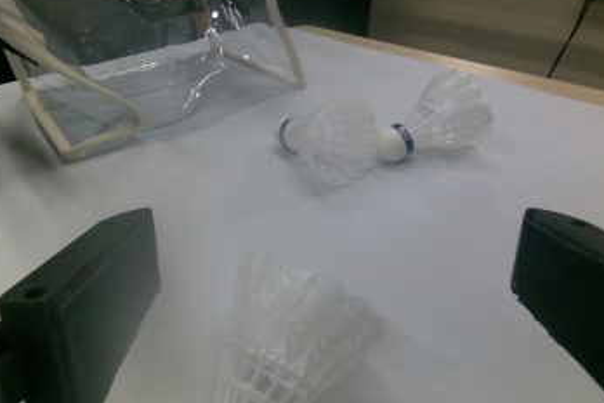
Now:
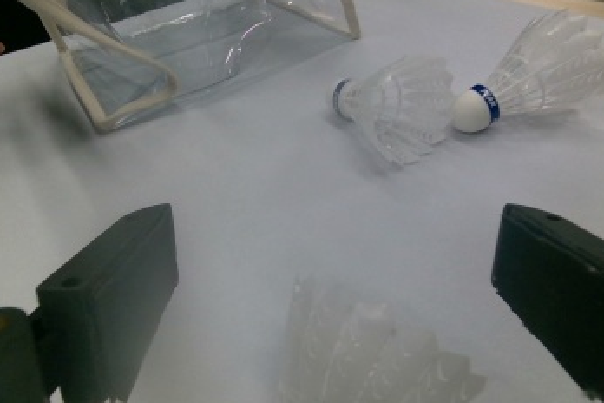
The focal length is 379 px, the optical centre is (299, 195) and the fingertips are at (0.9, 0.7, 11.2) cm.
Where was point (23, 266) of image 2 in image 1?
out of view
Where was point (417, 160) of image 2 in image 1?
[349, 183]
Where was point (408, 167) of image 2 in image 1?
[342, 189]
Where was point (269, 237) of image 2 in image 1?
[224, 245]
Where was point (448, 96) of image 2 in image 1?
[373, 132]
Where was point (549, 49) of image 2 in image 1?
[446, 97]
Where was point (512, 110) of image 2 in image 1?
[424, 144]
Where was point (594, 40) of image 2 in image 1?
[477, 91]
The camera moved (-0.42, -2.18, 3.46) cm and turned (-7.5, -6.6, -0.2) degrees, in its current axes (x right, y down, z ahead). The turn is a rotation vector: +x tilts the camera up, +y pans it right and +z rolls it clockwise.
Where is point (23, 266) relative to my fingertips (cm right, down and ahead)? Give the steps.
Match in image 1: out of view, so can't triangulate
Depth by eye ≈ 20.0 cm
Right of the camera ≈ -14.8 cm
Down from the camera ≈ 3.8 cm
Offset = (right, down, depth) - fingertips = (-14.8, 3.8, 20.0) - (0.9, 0.7, 11.2) = (-15.7, 3.1, 8.8) cm
Between the fingers? no
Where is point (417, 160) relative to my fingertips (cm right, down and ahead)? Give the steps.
Match in image 1: (349, 183)
Lens distortion: small
Without the rotation = (349, 183) rotated by (7.5, 6.6, 0.2) degrees = (395, 132)
Parallax in y = 132 - 160 = -28 px
Pixels from centre = 132 - 195 = -63 px
Depth = (focal length × move down - pixels from centre × move ahead) / parallax = (379 × (-2.18) - (-63) × 3.46) / (-28) = (-826.22 - (-217.98)) / (-28) = -608.24 / (-28) = 21.7 cm
Right of the camera = (x - centre x) × depth / focal length = (417 - 299) × 21.7 / 379 = 6.8 cm
Down from the camera = (y - centre y) × depth / focal length = (160 - 195) × 21.7 / 379 = -2.0 cm
Offset = (right, down, depth) - fingertips = (6.8, -2.0, 21.7) - (0.9, 0.7, 11.2) = (5.9, -2.7, 10.5) cm
Between the fingers? no
